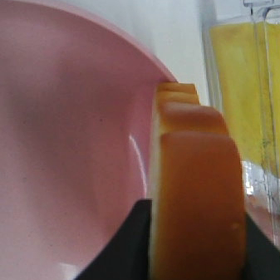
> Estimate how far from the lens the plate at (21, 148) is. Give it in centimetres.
Depth: 19 centimetres.
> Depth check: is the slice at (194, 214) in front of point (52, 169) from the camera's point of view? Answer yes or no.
Yes
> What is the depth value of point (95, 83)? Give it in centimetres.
About 20 centimetres.
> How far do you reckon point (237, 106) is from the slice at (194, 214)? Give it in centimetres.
Roughly 18 centimetres in a straight line.
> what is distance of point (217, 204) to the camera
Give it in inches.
Its depth is about 3 inches.
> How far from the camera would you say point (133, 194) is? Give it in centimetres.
Maybe 22 centimetres.
